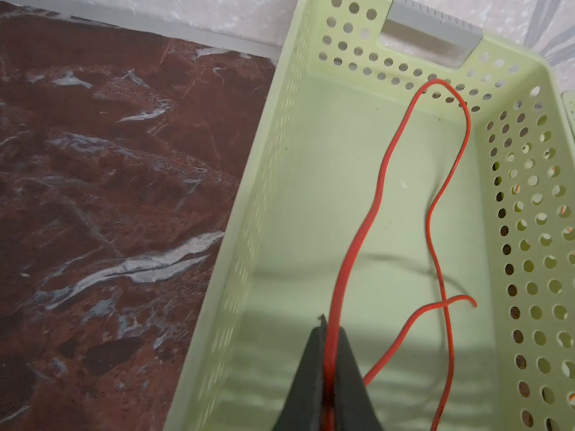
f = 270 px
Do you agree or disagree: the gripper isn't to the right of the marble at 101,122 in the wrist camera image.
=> Disagree.
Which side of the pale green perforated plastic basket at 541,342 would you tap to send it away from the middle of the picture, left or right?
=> Left.
